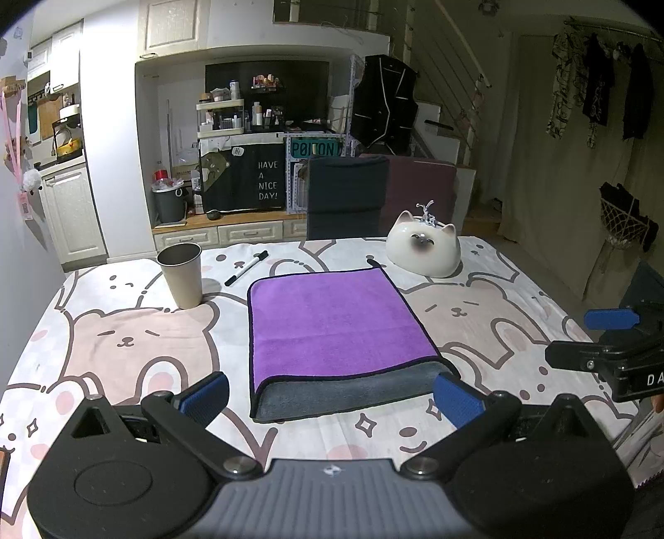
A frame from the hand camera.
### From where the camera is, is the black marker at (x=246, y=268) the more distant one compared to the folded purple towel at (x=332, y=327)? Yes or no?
Yes

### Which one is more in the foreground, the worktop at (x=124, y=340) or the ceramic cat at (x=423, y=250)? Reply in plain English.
Measured from the camera, the closer of the worktop at (x=124, y=340) and the ceramic cat at (x=423, y=250) is the worktop.

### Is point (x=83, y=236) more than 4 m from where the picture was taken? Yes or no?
No

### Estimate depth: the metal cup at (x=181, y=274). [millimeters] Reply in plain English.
The metal cup at (x=181, y=274) sits 481 mm from the camera.

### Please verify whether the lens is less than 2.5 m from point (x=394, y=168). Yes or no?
Yes

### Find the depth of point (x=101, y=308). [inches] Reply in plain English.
The distance from the camera to point (x=101, y=308) is 20.1 in.

